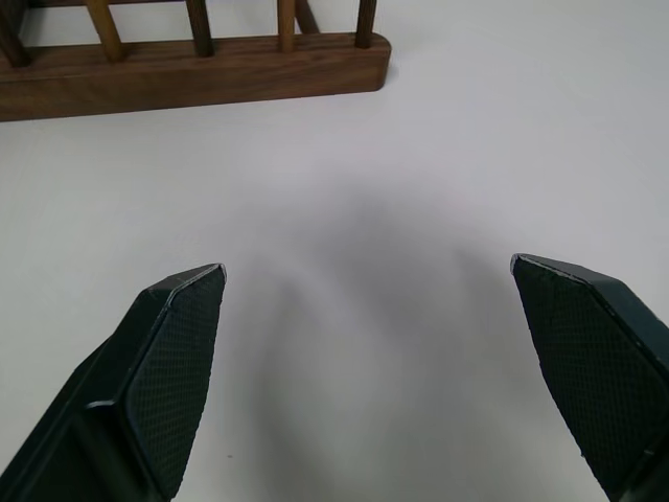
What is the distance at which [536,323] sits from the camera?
91mm

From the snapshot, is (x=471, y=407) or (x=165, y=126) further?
(x=165, y=126)

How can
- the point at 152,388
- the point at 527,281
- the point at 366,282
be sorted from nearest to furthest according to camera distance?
the point at 152,388, the point at 527,281, the point at 366,282

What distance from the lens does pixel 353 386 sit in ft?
0.403

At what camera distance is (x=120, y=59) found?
7.07 inches

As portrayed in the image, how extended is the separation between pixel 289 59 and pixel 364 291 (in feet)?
0.378

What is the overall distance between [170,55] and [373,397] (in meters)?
0.169

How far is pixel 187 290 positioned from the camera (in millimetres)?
78

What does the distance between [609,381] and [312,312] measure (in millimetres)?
86

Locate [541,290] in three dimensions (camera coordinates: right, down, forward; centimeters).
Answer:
(4.6, 0.9, 8.9)

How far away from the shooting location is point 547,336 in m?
0.086

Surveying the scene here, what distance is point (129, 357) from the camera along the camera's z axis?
61 millimetres

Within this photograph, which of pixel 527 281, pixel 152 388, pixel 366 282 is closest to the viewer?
pixel 152 388

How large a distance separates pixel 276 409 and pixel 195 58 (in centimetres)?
15.6

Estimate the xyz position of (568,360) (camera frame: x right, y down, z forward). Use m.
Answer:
(0.045, 0.021, 0.078)

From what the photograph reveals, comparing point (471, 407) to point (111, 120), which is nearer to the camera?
point (471, 407)

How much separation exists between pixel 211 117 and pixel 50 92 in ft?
0.222

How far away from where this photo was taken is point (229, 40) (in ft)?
0.629

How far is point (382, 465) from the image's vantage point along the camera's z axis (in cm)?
11.1

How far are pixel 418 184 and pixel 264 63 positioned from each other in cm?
8.9

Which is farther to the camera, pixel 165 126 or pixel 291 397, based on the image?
pixel 165 126

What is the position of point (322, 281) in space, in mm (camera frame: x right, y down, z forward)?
(-3, 11, 143)

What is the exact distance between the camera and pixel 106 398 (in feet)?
0.182
